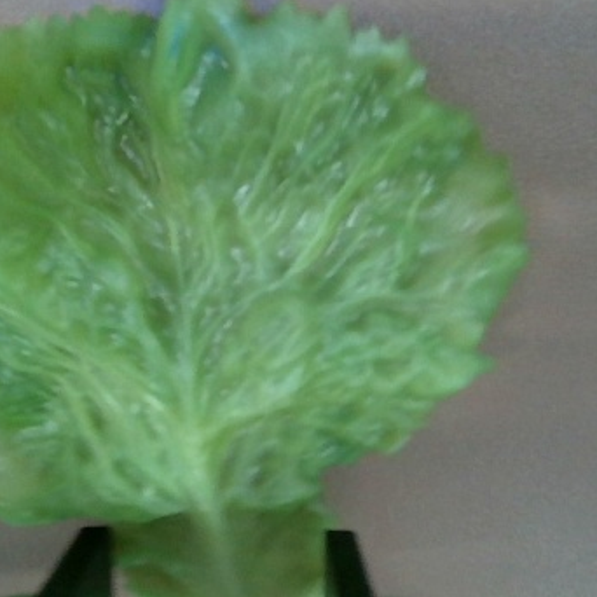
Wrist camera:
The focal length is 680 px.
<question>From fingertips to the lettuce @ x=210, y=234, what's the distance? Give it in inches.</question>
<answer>3.6 in.</answer>
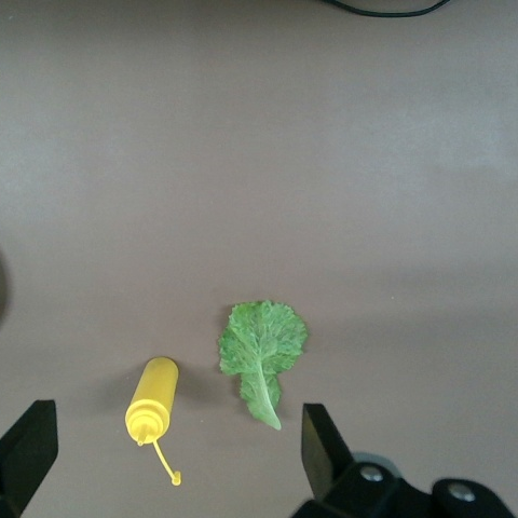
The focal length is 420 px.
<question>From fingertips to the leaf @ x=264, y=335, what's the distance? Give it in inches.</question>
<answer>15.7 in.</answer>
